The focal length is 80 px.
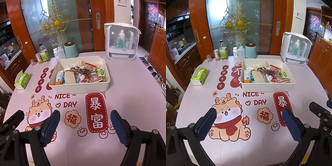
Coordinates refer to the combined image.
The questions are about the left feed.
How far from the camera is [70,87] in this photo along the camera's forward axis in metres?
0.413

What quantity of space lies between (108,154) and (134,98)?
0.315 metres

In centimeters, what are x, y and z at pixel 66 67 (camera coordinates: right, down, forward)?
(-12.4, -11.4, 60.9)

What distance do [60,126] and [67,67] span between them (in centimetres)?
41.3

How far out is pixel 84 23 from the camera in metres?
0.595

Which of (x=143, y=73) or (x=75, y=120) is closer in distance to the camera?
(x=75, y=120)

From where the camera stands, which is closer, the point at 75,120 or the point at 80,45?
the point at 75,120

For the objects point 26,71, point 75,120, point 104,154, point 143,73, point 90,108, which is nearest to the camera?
point 104,154

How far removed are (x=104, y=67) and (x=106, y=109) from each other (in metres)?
0.257

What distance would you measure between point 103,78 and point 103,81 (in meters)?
0.026

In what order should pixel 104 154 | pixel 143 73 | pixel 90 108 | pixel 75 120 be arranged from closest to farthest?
pixel 104 154, pixel 75 120, pixel 90 108, pixel 143 73

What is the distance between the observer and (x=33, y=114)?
39.5 cm

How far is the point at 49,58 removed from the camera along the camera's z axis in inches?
29.53

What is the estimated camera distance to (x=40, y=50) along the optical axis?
0.650m

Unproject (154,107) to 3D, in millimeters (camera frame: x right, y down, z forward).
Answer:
(405, 130, 325)

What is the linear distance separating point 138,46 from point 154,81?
2932 mm

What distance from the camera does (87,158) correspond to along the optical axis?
0.233m

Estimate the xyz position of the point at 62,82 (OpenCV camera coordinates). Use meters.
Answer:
(-0.119, -0.005, 0.470)

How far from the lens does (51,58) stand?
79.5 cm

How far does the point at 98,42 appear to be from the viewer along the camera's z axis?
71.2 centimetres

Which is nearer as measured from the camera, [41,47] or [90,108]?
[90,108]

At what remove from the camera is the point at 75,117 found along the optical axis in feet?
1.199

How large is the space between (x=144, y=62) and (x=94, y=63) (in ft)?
6.504
